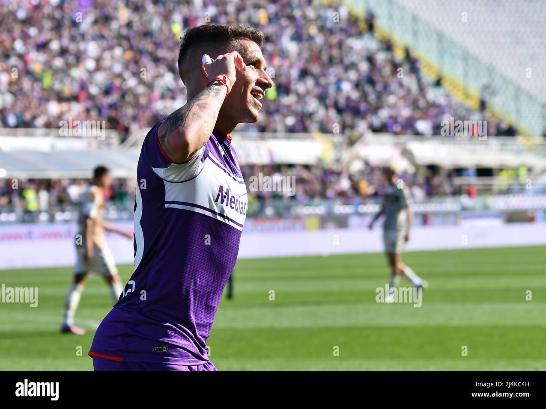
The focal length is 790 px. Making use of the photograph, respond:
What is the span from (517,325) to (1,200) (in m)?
19.1

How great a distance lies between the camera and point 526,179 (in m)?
39.4

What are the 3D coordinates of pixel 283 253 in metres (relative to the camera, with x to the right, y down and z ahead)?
(0.35, 1.65, 26.69)

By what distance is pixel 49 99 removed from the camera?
3032cm

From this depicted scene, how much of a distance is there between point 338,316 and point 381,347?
277cm

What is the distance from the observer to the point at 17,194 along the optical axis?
26665 millimetres

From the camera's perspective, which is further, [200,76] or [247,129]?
[247,129]

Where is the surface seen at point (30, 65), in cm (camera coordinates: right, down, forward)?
(-958, -549, 3134)

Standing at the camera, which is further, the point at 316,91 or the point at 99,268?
the point at 316,91

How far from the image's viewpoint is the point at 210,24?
135 inches

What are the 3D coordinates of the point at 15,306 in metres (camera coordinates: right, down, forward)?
(-4.84, 1.92, 14.87)

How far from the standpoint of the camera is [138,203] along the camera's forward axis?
3238mm

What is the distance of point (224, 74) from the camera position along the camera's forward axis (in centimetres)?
312

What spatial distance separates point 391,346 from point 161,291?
22.6ft

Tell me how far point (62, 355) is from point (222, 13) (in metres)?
31.8

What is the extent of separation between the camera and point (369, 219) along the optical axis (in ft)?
93.2

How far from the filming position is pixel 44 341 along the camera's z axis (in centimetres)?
1062

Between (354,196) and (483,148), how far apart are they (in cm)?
963

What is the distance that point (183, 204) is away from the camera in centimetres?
311
